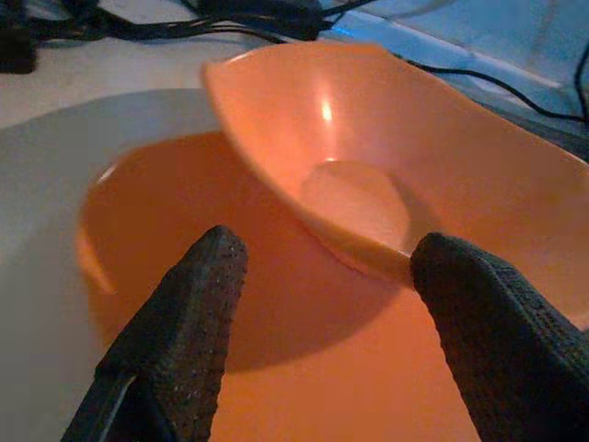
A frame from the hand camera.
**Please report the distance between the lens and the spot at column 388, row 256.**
About 4.3 inches

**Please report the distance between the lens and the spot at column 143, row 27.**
About 11.8 inches

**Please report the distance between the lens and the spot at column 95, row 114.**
About 8.9 inches

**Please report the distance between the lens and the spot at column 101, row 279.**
About 5.3 inches

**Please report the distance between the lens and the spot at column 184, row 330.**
About 2.4 inches

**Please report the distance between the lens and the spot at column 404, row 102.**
About 9.3 inches

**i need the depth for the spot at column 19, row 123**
About 7.9 inches

